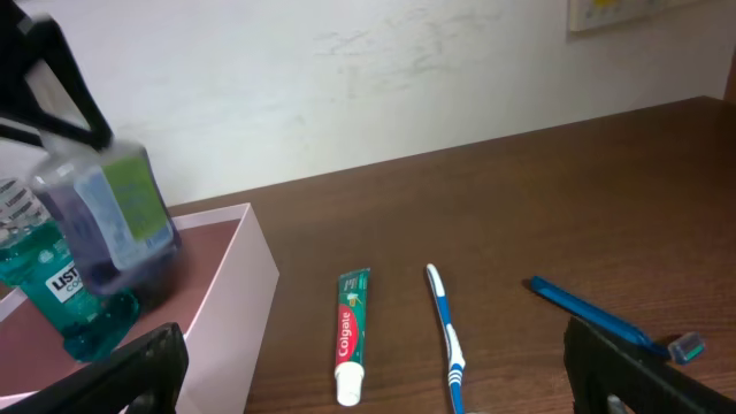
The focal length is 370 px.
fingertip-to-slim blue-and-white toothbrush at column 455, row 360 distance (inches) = 8
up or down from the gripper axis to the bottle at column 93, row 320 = down
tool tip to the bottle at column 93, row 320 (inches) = 14
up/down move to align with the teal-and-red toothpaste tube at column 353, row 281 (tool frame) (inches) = 6 down
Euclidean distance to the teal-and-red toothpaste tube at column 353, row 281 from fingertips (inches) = 10
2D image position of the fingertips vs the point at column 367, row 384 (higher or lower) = higher
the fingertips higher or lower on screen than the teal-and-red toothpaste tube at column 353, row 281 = lower
